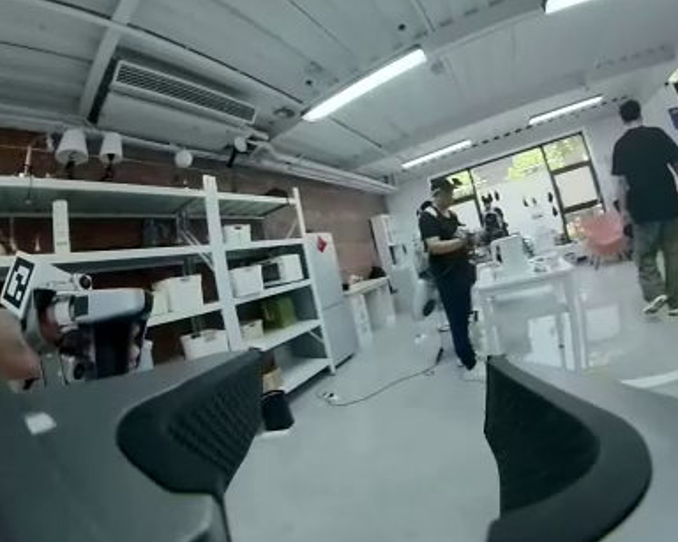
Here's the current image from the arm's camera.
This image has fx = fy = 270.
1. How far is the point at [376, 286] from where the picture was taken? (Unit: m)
4.239 meters
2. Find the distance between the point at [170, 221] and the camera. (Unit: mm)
2262 millimeters
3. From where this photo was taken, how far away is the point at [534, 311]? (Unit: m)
1.415 meters
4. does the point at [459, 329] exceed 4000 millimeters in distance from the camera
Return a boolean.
false
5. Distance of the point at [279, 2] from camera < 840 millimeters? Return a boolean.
false
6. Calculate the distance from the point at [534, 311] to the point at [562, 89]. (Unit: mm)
3395 millimeters
